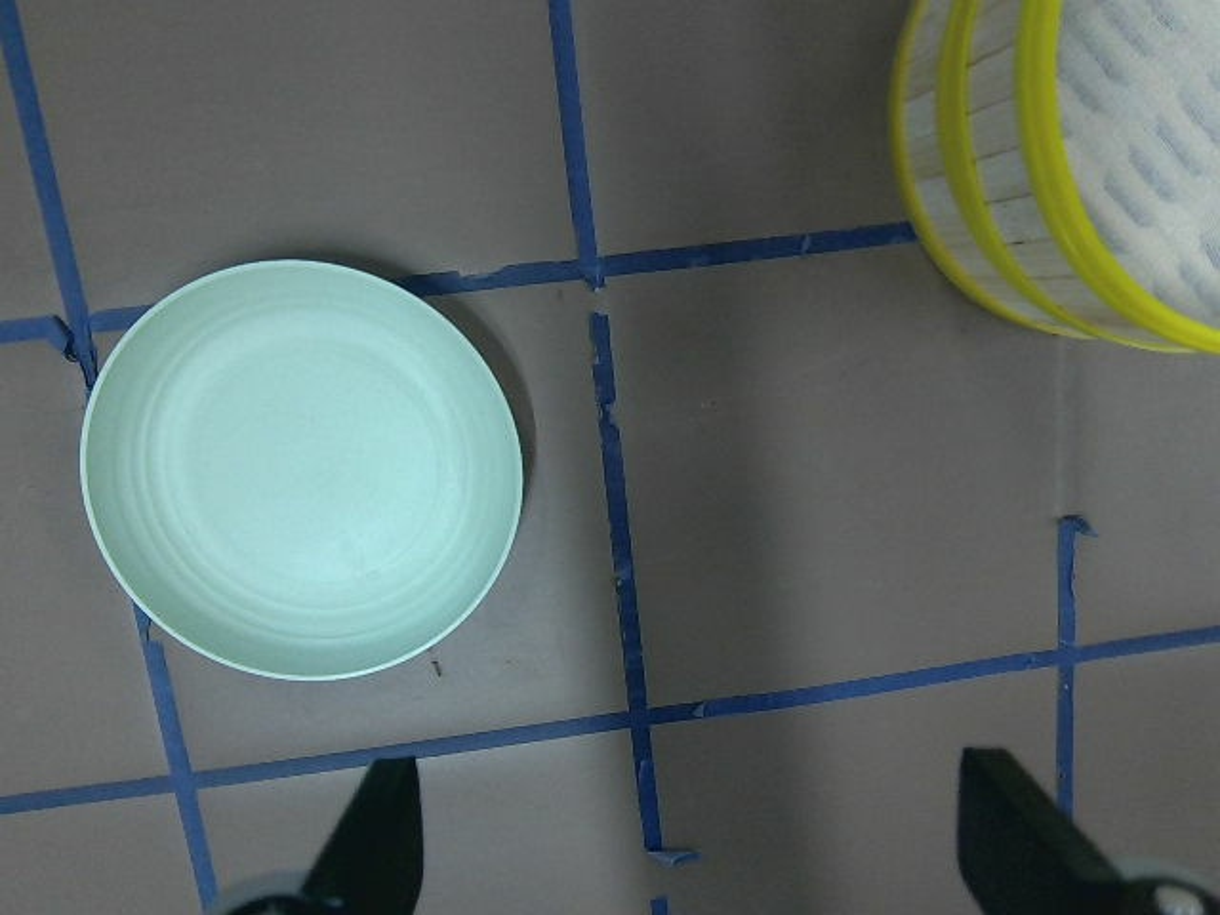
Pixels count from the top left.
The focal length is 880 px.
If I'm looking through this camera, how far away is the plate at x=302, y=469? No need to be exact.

About 44 cm

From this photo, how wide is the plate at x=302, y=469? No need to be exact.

About 21 cm

